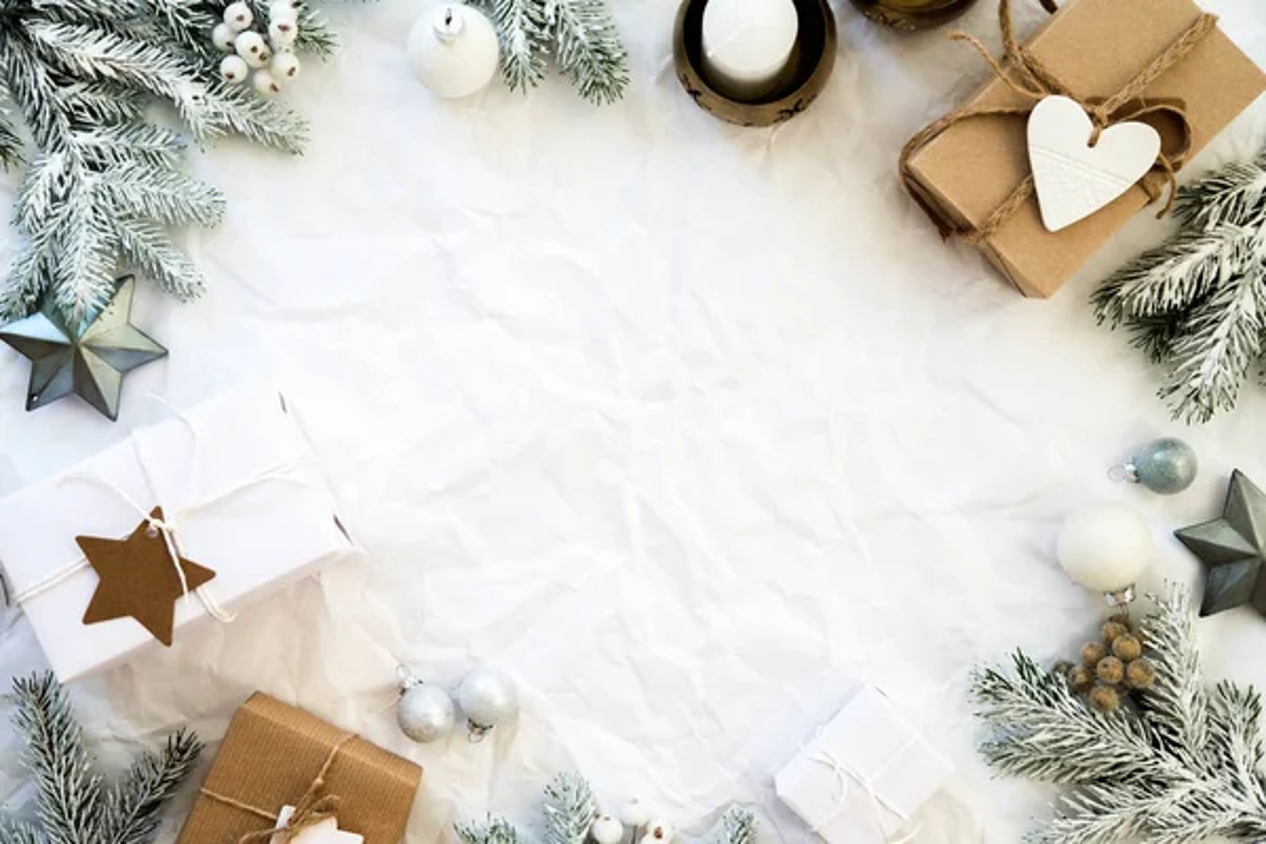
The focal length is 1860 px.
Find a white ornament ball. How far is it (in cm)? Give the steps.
Pixel: (1104, 547)
Edge pixels: (1058, 543), (1151, 551)
Span in pixels = √((1151 - 1058)² + (551 - 543)²) = 93 px
Real span ≈ 5.5 cm
Depth = focal length × real span / span in pixels = 1860 × 5.5 / 93 = 110.0 cm
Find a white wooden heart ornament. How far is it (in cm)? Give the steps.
Pixel: (1083, 161)
Edge pixels: (1034, 169), (1159, 144)
Span in pixels = √((1159 - 1034)² + (169 - 144)²) = 127 px
Real span ≈ 7.3 cm
Depth = focal length × real span / span in pixels = 1860 × 7.3 / 127 = 106.9 cm
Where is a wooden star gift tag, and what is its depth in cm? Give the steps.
Pixel: (140, 579)
Edge pixels: (77, 539), (176, 600)
Span in pixels = √((176 - 77)² + (600 - 539)²) = 116 px
Real span ≈ 6.5 cm
Depth = focal length × real span / span in pixels = 1860 × 6.5 / 116 = 104.2 cm
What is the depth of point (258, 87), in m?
1.110
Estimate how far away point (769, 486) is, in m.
1.139
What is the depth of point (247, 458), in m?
1.047
